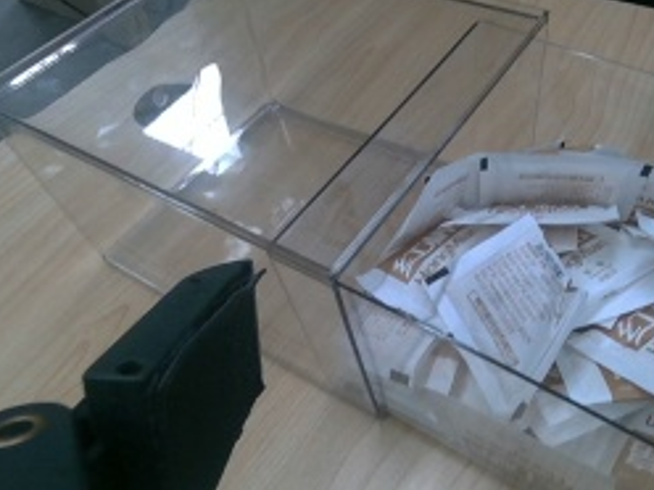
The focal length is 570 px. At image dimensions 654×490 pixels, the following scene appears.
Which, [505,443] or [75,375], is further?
[75,375]

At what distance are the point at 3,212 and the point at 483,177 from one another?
0.977 ft

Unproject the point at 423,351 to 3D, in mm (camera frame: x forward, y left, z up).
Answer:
(177, -31, -34)

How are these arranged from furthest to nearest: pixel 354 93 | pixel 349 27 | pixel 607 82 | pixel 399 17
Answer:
pixel 354 93, pixel 349 27, pixel 399 17, pixel 607 82

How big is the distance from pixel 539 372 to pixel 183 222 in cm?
13.0

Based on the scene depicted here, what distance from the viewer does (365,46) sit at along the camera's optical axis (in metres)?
0.309

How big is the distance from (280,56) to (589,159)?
0.676 ft

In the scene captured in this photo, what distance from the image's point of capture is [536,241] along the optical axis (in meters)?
0.205

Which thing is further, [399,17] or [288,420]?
[399,17]

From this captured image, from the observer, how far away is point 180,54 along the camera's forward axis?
12.86 inches

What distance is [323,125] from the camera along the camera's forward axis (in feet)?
1.244

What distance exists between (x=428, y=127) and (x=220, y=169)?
0.186 meters

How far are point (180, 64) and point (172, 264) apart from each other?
0.130 m

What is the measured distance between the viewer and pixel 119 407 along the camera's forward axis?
0.068 meters

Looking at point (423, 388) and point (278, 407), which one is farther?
point (278, 407)

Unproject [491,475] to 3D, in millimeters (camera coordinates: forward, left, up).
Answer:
(224, -67, -94)

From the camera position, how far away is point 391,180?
0.206 m

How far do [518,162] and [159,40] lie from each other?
19.6 centimetres

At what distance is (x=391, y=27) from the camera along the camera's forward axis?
0.288 meters

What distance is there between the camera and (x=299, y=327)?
0.224 m

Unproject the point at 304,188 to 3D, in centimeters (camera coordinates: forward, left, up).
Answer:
(34.7, 1.2, 3.4)

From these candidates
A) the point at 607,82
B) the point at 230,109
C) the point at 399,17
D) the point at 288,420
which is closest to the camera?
the point at 607,82

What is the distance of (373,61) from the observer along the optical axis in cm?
31.4
